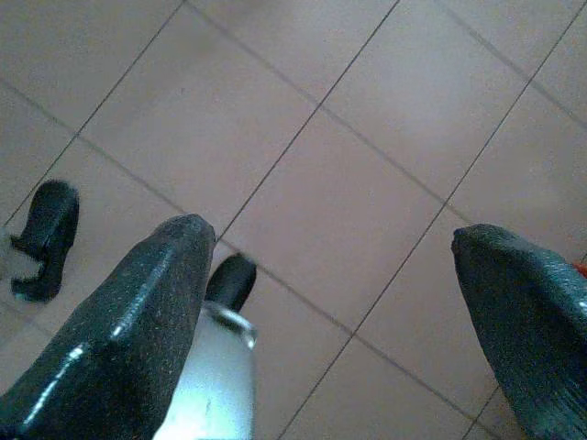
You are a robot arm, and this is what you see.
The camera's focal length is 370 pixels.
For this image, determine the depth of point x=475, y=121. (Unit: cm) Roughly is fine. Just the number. 73
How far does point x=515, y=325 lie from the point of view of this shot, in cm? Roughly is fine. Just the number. 7
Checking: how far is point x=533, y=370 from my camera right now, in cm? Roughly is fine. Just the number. 7
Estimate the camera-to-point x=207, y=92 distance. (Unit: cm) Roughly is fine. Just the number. 67
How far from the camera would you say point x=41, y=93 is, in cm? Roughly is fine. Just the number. 64
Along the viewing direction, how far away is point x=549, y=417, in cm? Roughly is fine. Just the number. 7
